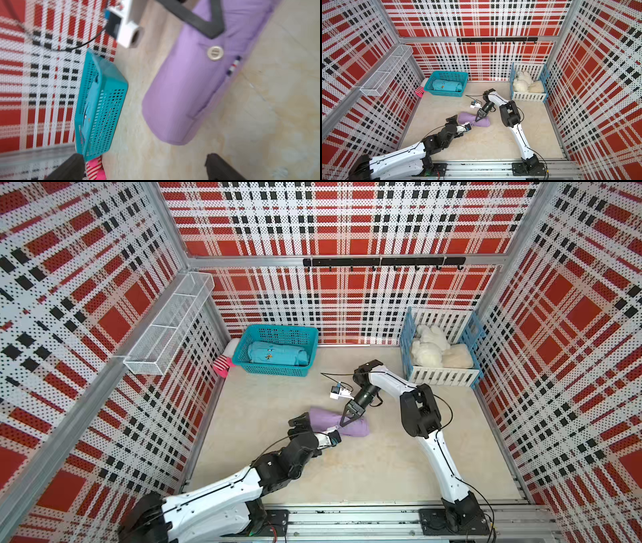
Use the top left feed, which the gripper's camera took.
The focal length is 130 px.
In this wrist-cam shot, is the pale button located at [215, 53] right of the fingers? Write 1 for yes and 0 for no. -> 1
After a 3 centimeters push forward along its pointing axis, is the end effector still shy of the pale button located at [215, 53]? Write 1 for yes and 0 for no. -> 1
